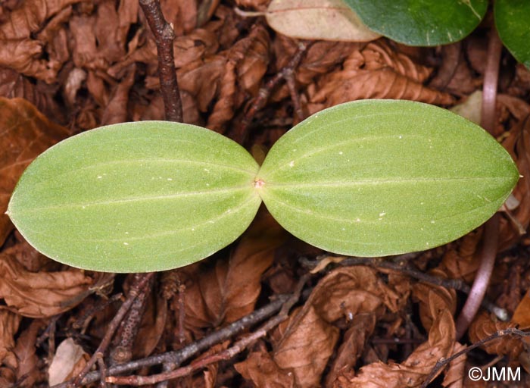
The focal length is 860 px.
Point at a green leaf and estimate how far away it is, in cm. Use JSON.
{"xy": [384, 177], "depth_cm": 21.5}
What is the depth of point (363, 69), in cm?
27.5
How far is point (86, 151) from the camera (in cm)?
21.7
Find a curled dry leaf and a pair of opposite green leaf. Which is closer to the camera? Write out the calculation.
Curled dry leaf: pixel (375, 79), depth ≈ 27.2 cm
Pair of opposite green leaf: pixel (296, 183), depth ≈ 22.0 cm
Comparison: 22.0 < 27.2
Closer: pair of opposite green leaf
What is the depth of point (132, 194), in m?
0.215
